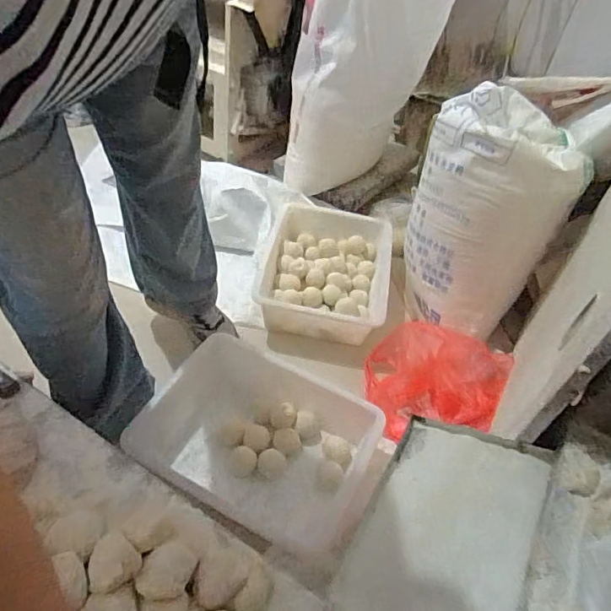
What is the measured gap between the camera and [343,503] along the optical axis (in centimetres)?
89.4

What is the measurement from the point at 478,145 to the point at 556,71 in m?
0.711

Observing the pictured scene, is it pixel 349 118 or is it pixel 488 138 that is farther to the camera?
pixel 349 118

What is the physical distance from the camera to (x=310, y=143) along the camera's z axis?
1349mm

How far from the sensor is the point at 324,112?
4.263 feet

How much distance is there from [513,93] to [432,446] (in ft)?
2.737

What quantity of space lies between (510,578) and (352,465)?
0.402 m

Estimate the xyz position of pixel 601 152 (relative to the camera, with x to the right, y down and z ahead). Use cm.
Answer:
(60.4, -31.3, 98.3)

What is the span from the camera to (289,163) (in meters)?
1.408

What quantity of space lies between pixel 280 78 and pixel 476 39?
2.039 ft

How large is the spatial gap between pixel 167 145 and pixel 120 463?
44.6 centimetres

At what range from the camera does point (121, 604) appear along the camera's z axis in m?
0.463

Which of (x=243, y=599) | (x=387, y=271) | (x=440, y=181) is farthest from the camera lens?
(x=387, y=271)

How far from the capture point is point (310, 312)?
1209 mm

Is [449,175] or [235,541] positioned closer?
[235,541]

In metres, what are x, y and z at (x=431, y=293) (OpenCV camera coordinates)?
(0.320, -0.031, 1.222)

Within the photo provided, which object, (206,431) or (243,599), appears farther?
(206,431)

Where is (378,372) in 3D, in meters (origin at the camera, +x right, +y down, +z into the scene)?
(0.173, 0.159, 1.142)

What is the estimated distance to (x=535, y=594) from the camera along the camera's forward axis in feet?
1.654

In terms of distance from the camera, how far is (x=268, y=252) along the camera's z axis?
124.6 cm

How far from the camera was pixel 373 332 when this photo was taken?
1.205 m

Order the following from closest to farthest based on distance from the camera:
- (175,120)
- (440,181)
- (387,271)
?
(175,120) < (440,181) < (387,271)

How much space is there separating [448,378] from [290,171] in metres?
0.746
